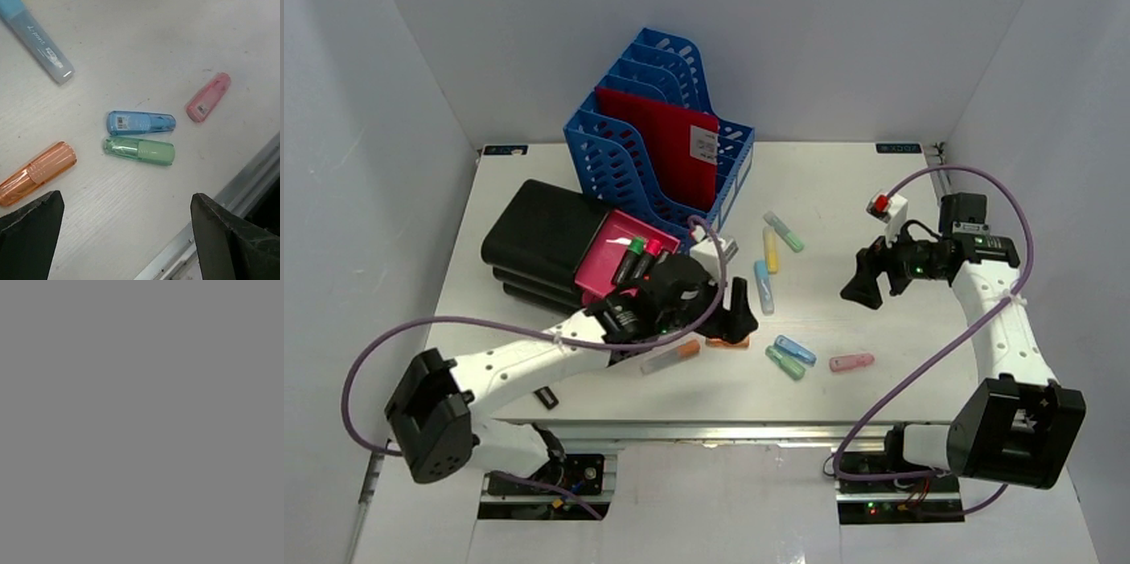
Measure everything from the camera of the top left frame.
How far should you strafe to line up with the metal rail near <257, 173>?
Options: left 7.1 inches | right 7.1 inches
right 7.1 inches
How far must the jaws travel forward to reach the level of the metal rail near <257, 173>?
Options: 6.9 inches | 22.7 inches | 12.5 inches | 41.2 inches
6.9 inches
